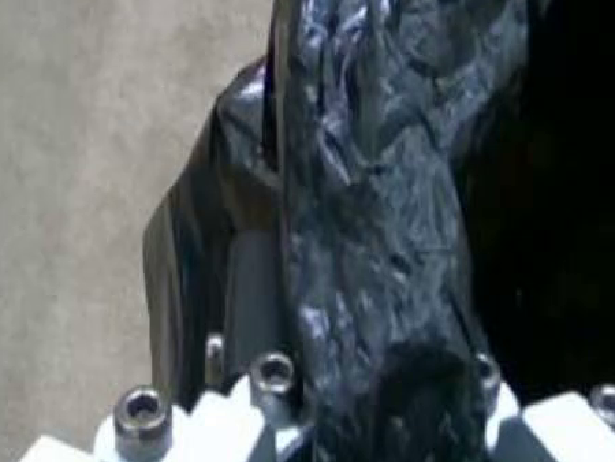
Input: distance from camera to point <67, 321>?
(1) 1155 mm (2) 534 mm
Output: (2)
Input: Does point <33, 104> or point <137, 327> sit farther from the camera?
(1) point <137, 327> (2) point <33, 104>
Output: (2)
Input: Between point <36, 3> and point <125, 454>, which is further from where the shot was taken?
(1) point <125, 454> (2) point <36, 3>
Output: (2)
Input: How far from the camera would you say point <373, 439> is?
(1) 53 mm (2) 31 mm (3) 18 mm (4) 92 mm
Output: (4)
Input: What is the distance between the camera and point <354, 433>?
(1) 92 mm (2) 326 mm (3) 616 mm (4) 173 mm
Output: (1)
